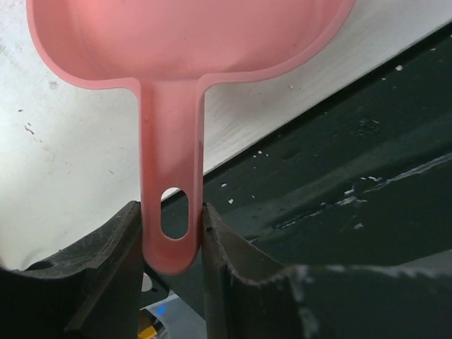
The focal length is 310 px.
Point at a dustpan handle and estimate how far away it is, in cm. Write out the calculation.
Position in the image: (171, 104)
Edge pixels: (171, 82), (171, 274)
Span in pixels = 274 - 82 = 192 px
Physical span ≈ 8.0 cm
Distance = focal length * physical span / span in pixels = 310 * 8.0 / 192 = 12.9 cm
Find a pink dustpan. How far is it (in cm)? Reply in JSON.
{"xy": [159, 47], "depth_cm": 14.5}
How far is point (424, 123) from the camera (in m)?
0.170
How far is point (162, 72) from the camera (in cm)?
14.7
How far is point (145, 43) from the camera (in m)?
0.146
